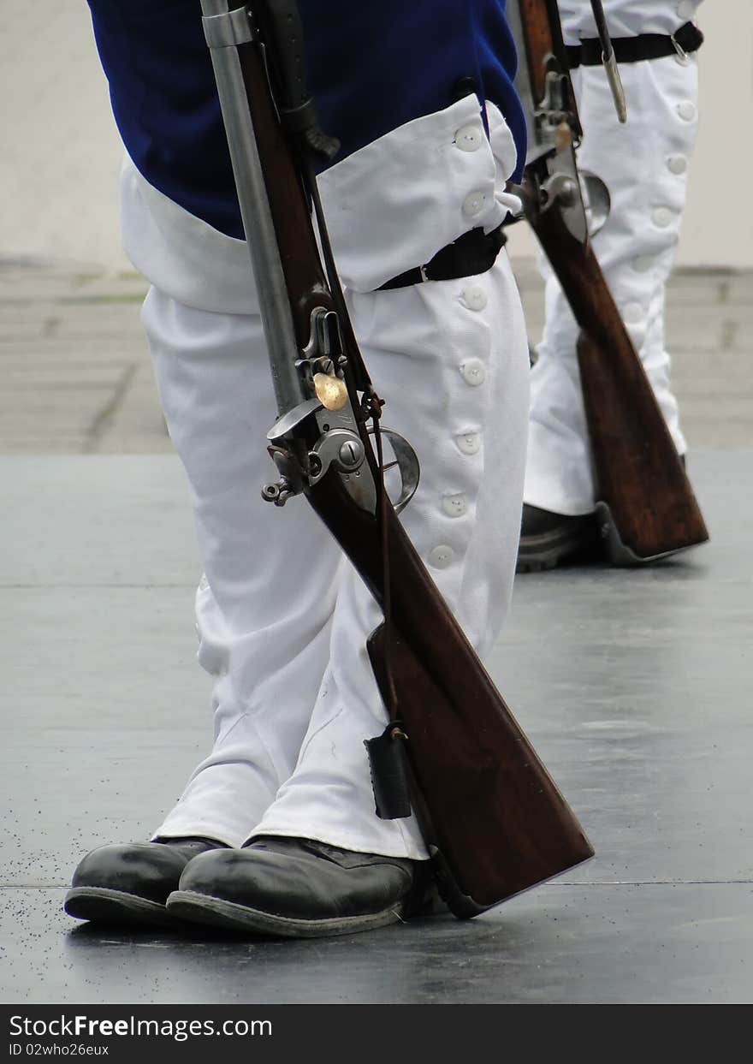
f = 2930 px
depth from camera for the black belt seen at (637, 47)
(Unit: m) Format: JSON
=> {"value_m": 3.45}
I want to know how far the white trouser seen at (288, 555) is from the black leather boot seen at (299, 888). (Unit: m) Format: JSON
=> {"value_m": 0.32}
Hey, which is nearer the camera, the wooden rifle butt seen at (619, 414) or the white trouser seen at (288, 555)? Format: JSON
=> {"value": "white trouser"}
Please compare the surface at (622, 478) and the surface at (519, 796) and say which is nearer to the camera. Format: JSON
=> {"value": "surface at (519, 796)"}
